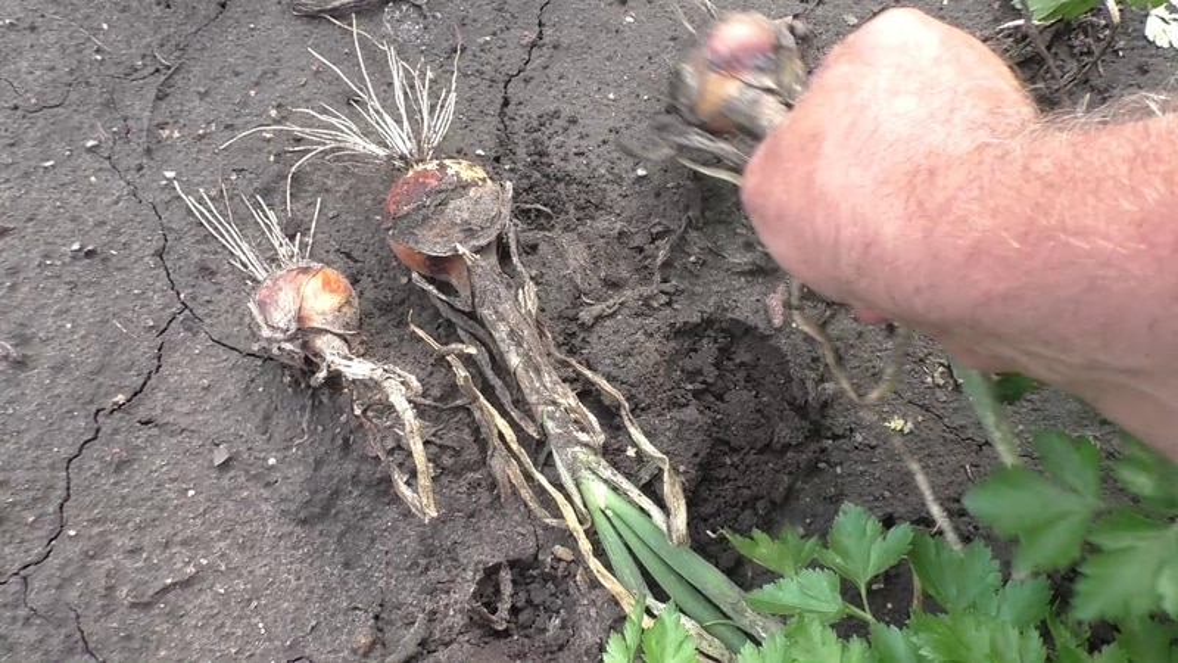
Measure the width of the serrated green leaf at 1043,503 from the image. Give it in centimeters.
5.0 centimeters.
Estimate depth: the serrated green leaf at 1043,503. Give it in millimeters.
479 millimeters.
